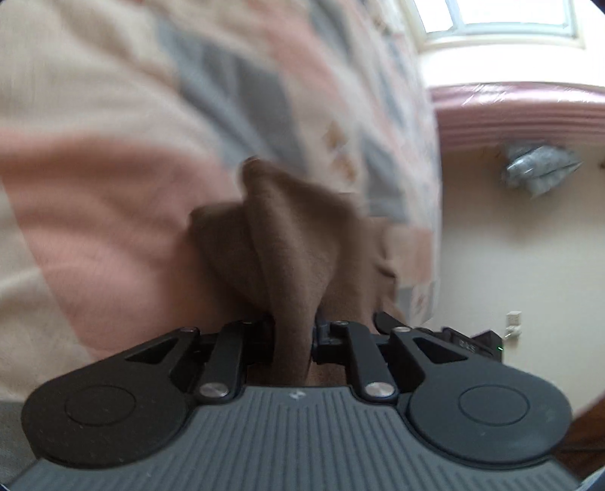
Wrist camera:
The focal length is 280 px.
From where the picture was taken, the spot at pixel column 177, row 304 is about 116 mm away.
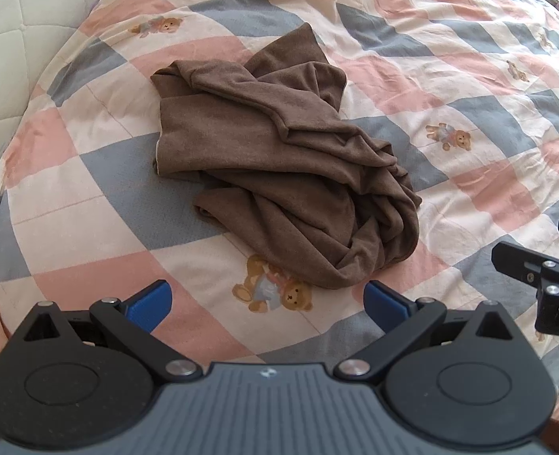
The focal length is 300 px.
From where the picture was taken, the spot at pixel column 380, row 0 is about 442 mm away.
